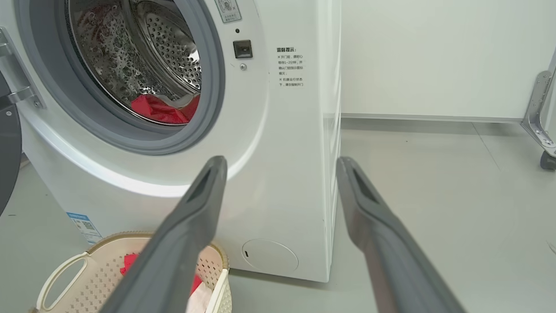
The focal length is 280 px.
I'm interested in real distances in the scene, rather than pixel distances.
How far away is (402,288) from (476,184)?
868 mm

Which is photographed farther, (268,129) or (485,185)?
(485,185)

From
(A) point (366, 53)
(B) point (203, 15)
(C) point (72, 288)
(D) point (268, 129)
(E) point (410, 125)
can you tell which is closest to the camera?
(B) point (203, 15)

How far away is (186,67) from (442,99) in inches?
30.58

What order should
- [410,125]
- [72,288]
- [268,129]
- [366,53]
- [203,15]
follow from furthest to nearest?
[410,125] > [366,53] > [72,288] > [268,129] > [203,15]

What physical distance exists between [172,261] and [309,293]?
0.55 m

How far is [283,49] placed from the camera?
1.017 feet

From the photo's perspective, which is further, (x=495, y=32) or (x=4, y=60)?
(x=495, y=32)

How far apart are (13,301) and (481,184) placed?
117.5 cm

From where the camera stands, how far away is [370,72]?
2.903 feet

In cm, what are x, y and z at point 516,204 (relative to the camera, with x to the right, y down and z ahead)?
(58.9, 11.9, 69.4)

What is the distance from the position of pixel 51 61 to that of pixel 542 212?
1.05 metres

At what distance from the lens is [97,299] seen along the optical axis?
50.0 centimetres

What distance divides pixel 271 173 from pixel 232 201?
0.316ft

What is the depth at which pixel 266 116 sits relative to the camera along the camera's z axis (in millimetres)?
361

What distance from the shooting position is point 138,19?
2.354 ft

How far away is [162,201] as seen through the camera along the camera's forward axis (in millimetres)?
498

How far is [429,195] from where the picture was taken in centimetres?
74.8

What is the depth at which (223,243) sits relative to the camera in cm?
53.2

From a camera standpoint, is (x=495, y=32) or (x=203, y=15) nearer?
(x=203, y=15)

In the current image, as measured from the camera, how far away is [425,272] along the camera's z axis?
0.230 ft

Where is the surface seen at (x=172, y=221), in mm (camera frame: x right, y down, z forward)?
(-31, 19, 81)

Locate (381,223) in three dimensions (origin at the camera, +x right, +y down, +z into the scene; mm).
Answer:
(31, 20, 86)
